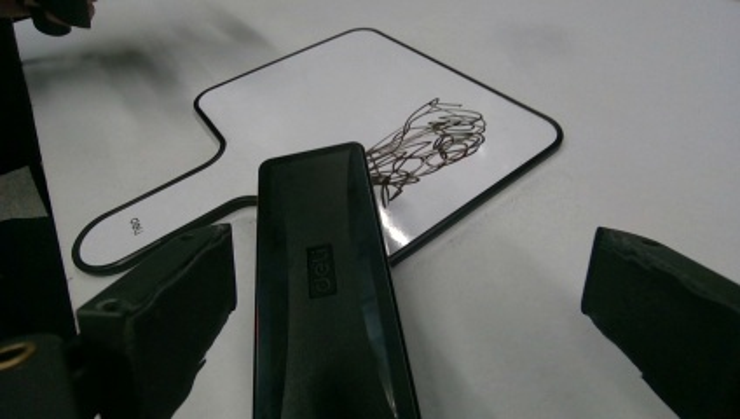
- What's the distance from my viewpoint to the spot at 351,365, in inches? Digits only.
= 4.5
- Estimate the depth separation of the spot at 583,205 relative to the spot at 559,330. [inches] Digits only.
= 1.5
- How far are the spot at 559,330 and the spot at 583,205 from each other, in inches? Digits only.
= 2.8
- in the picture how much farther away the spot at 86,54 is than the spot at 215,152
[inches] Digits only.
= 4.8
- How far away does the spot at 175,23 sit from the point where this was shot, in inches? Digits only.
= 15.3
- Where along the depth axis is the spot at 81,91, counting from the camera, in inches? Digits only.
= 12.3
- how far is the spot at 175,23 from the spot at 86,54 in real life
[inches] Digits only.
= 3.5
